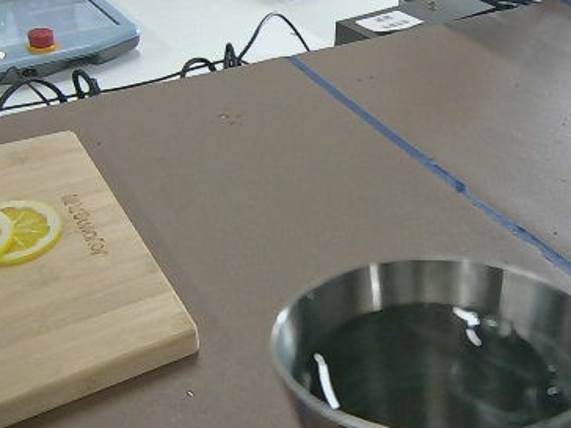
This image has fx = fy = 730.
Relative to the camera, the steel cup near (x=444, y=391) sits at a depth of 14.5 centimeters.
The estimated depth of the spot at (x=256, y=3) from the camera is 111.9 centimeters.
The distance from the camera to the spot at (x=98, y=312) is 41.2 centimeters.
